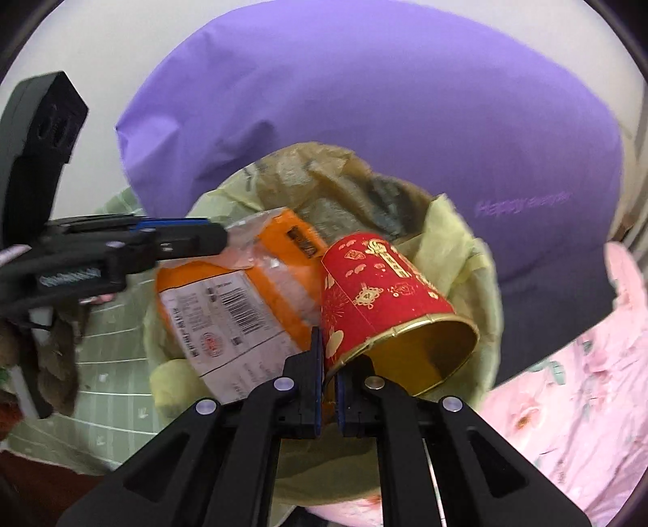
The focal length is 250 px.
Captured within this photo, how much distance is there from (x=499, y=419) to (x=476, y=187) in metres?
0.37

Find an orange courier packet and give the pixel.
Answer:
[251,292]

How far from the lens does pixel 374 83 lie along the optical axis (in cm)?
16.8

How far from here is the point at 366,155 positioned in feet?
0.68

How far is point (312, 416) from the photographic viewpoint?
0.07 m

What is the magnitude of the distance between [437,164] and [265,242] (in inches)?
7.64

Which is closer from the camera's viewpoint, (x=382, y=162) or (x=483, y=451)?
(x=483, y=451)

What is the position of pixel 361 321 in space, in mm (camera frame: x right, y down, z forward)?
(14, 19, 95)

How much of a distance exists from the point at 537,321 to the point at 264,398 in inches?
21.44

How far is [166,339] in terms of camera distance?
128 millimetres

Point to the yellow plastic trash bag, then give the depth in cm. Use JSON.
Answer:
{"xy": [457, 226], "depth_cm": 14.4}

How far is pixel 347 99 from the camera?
0.572 ft

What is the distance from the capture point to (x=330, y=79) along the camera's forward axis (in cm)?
16.4

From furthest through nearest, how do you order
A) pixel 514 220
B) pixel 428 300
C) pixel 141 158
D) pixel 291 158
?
1. pixel 514 220
2. pixel 141 158
3. pixel 291 158
4. pixel 428 300

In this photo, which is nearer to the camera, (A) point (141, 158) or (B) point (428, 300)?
(B) point (428, 300)

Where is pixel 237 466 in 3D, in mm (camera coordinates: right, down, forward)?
(-21, 46, 43)

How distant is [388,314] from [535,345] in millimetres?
474

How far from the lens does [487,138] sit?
8.35 inches

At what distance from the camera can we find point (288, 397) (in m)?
0.07
